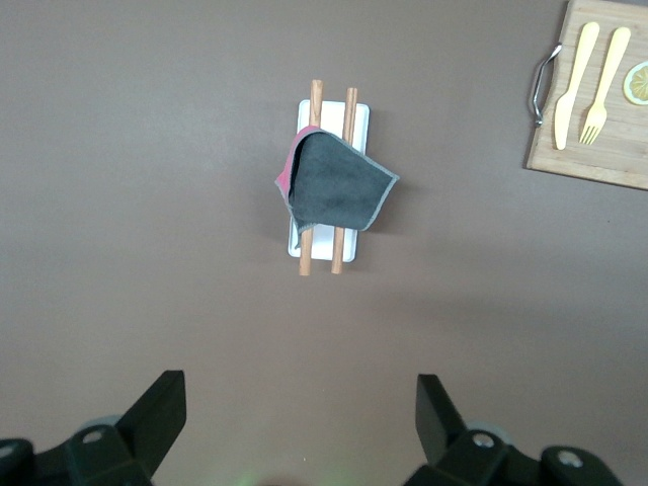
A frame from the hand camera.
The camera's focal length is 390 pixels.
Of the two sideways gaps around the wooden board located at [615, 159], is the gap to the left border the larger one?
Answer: yes
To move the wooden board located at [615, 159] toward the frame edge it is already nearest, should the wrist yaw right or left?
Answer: left
